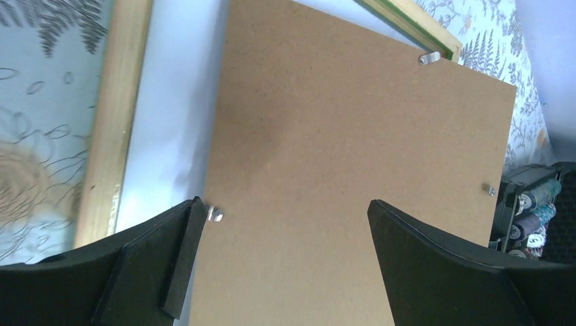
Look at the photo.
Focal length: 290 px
Still short of the brown board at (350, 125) after the jaws advance 2.1 inches straight ahead?
1) Yes
2) No
1)

gripper axis vs the brown board: inside 1.5 inches?
1) No
2) Yes
1)

